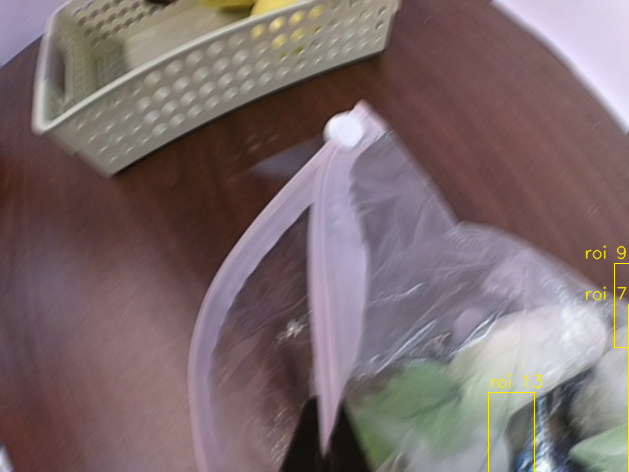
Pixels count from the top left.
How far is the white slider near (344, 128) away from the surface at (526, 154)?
around 18.9 centimeters

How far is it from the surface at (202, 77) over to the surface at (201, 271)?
around 13.3 centimeters

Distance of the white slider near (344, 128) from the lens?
around 13.9 centimeters

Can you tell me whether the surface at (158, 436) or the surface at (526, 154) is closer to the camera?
the surface at (158, 436)

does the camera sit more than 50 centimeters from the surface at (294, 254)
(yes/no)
no

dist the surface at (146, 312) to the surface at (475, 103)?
around 30.5 centimeters

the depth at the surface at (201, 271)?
around 20.8 centimeters

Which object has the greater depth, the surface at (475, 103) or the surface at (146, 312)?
the surface at (475, 103)

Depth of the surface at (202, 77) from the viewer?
around 20.4 centimeters

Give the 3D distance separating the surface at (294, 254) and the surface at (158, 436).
around 15.2 centimeters

